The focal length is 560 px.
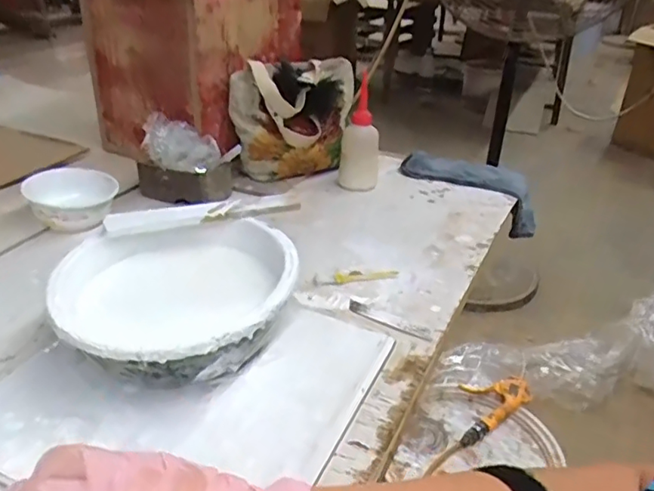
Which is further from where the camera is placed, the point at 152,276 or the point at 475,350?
the point at 475,350

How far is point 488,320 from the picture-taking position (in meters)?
1.69

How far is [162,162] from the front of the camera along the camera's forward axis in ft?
2.61

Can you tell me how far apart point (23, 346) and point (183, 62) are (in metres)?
0.45

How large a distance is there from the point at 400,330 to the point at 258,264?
0.538 ft

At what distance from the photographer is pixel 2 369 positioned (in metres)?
0.53

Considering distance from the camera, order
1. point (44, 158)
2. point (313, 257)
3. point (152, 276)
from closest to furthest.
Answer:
point (152, 276)
point (313, 257)
point (44, 158)

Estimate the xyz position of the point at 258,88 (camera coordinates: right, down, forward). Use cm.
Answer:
(-10.2, -23.5, 84.4)

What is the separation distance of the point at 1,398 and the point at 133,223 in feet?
0.64

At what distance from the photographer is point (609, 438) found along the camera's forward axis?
1526mm

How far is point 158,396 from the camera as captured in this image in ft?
1.58

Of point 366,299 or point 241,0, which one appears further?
point 241,0

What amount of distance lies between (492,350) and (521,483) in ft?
3.82

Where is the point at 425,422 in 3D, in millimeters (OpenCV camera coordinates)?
(173, 312, 990)

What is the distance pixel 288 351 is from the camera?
0.55 meters

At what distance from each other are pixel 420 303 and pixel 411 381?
5.04 inches

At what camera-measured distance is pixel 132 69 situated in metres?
0.86

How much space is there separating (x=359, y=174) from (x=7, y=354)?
0.54 metres

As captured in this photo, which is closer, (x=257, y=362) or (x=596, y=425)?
(x=257, y=362)

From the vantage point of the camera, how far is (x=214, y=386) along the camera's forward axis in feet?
1.64

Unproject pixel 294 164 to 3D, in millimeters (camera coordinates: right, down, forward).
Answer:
(-51, -129, 893)

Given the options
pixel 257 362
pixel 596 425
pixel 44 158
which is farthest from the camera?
pixel 596 425

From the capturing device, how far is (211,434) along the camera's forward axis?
0.45m
